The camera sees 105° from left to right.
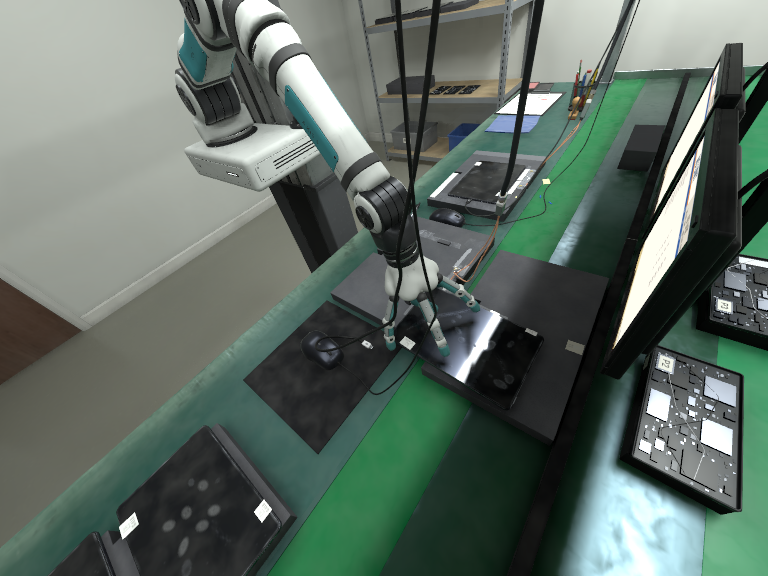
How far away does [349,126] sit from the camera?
413 mm

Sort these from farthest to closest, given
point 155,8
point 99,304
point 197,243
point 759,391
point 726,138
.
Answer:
point 197,243
point 99,304
point 155,8
point 759,391
point 726,138

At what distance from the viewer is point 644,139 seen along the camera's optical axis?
905 millimetres

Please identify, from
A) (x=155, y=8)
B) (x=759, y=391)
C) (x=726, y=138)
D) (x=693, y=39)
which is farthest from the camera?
(x=155, y=8)

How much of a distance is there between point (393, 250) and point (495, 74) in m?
2.783

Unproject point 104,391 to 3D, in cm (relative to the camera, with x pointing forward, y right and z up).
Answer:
(169.5, -161.6, -59.8)

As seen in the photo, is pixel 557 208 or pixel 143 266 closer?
pixel 557 208

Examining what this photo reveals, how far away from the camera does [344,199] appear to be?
40.57 inches

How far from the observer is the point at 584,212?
813mm

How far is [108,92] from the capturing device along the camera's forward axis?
1.821 m

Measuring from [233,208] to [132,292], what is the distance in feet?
3.374

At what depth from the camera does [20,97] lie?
1577 mm

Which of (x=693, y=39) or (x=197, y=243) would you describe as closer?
(x=693, y=39)

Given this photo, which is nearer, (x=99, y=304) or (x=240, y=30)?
(x=240, y=30)

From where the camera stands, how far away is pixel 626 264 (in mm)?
638

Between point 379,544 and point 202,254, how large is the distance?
2.725 metres

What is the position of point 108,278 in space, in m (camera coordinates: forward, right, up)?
(2.125, -1.997, 0.069)

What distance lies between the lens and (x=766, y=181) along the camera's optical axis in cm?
33.6

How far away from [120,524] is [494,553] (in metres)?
0.559

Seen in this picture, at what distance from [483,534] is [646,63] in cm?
282.5

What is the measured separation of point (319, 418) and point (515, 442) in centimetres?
33.8

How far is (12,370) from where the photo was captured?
1.899 metres

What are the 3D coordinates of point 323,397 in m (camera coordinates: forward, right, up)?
(0.573, -0.118, -0.214)
